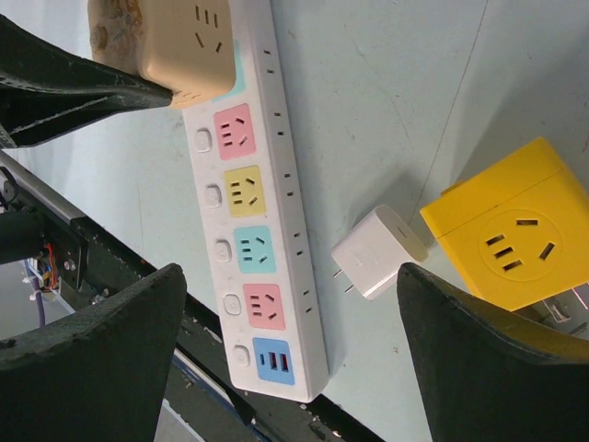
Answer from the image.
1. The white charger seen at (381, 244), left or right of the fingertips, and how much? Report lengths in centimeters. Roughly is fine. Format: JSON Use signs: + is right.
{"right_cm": 5}
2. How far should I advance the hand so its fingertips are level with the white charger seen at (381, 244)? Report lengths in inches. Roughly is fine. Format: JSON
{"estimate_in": 2}
